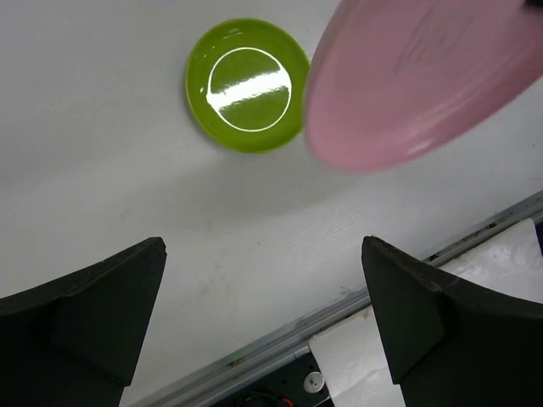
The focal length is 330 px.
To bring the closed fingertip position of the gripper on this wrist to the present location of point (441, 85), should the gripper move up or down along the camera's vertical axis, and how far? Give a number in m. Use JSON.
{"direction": "up", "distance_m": 0.101}

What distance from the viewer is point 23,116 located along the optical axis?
1.107 feet

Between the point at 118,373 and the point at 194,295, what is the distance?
300 millimetres

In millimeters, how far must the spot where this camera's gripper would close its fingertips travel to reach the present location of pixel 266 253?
271

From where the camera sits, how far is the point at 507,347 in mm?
57

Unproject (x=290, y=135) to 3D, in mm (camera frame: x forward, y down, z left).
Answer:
(398, -88, -20)

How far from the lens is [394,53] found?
18.6cm

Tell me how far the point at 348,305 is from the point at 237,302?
0.153 metres

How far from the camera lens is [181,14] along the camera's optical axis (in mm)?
368

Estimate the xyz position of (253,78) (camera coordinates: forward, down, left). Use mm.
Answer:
(388, -152, 24)

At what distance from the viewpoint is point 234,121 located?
38.6 cm

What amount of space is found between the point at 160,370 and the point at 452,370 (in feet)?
1.310

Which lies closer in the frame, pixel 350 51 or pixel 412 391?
pixel 412 391

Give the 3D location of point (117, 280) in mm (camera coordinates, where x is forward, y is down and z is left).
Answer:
(107, 23, 51)

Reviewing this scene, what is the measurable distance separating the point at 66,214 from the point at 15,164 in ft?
0.228

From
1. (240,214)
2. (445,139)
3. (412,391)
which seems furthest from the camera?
(240,214)

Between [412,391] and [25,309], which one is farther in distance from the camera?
[412,391]

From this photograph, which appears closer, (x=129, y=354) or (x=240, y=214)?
(x=129, y=354)

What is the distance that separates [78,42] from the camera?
0.344 metres

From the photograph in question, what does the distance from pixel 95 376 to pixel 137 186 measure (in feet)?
1.000

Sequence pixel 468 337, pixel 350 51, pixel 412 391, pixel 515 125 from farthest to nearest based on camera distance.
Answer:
pixel 515 125
pixel 350 51
pixel 412 391
pixel 468 337

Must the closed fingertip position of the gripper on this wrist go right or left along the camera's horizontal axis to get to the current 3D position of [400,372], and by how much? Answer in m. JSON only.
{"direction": "right", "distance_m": 0.047}

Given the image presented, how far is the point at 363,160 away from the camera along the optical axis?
0.253 m

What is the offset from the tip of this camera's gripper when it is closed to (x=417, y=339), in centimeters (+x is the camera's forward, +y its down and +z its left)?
(-5.6, 2.1, -4.7)

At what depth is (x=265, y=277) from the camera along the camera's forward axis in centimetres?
42.0

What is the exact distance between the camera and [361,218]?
1.468ft

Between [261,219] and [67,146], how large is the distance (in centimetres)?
22.8
